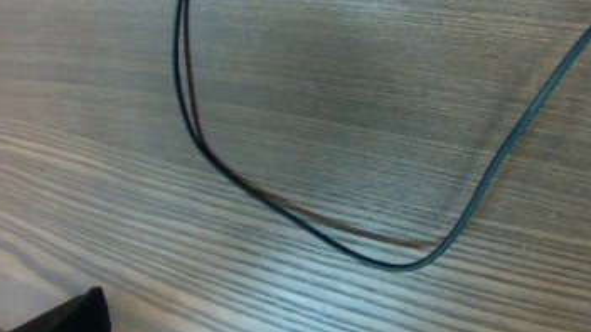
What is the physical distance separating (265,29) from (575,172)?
180mm

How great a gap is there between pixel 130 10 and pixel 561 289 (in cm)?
30.3

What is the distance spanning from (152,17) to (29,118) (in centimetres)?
16.5

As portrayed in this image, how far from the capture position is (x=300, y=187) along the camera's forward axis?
322mm

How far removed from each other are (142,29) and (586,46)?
0.877 ft

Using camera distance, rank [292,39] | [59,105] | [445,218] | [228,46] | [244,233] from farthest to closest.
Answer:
[59,105] > [244,233] > [228,46] > [292,39] > [445,218]

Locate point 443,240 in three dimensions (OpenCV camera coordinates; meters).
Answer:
(0.077, 0.038, 0.279)

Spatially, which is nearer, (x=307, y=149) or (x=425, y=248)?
(x=425, y=248)

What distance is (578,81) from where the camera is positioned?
0.221 metres

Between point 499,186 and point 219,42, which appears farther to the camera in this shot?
point 219,42

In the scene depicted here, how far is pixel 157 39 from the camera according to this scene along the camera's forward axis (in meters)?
0.356

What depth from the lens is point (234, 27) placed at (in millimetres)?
319

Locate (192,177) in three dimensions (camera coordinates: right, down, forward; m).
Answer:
(-0.065, 0.007, 0.370)

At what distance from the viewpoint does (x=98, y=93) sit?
40.2 centimetres

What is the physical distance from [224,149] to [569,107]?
8.06 inches

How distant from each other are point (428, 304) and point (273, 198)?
0.109 meters

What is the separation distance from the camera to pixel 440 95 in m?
0.258

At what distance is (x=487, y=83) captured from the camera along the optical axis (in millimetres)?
243

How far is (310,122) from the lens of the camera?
306 millimetres

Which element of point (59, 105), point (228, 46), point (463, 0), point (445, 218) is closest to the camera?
point (463, 0)

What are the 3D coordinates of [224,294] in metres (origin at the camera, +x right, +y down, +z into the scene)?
(-0.045, 0.085, 0.382)

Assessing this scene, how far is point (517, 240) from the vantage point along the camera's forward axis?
25.6 centimetres

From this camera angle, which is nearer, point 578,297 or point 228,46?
point 578,297
